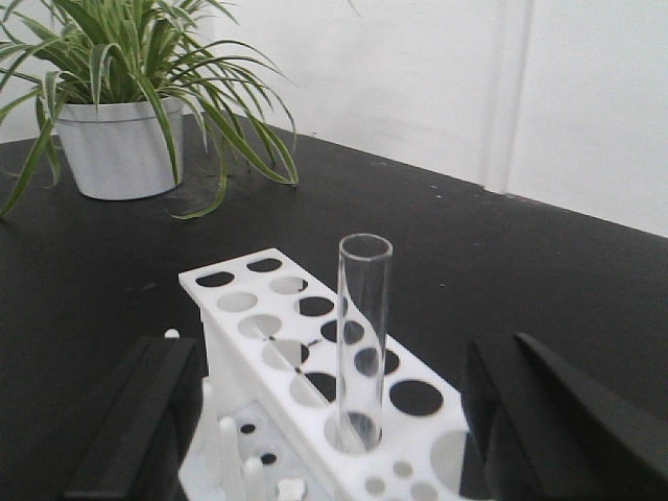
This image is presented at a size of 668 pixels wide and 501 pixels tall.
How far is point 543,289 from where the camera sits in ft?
1.621

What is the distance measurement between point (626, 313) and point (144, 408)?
473 millimetres

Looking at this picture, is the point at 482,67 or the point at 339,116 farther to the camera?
the point at 339,116

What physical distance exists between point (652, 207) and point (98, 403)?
660mm

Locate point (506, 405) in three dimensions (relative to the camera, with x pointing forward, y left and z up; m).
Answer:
(0.089, -0.030, -0.030)

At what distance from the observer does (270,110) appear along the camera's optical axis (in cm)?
108.3

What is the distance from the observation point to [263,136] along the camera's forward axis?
0.788 meters

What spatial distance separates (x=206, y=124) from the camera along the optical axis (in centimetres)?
60.3

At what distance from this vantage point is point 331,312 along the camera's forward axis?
11.43 inches

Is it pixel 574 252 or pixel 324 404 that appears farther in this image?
pixel 574 252

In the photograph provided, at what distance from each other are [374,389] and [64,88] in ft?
1.901

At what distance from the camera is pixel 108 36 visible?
0.576m

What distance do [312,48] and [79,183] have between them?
18.71 inches

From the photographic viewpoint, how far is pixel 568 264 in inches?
21.23

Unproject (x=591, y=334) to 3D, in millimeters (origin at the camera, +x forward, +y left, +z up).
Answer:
(428, -214, -83)

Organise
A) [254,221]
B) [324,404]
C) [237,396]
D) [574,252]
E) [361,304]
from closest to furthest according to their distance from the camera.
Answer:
1. [361,304]
2. [324,404]
3. [237,396]
4. [574,252]
5. [254,221]

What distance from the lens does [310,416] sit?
0.723 ft

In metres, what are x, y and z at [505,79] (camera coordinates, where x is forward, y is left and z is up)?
(0.686, -0.229, 0.205)

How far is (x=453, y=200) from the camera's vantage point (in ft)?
2.312

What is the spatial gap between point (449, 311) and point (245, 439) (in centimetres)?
21.8

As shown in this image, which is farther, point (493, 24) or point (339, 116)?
point (339, 116)

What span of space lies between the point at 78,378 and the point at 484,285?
0.357 metres

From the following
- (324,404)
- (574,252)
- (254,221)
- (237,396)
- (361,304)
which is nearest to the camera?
(361,304)
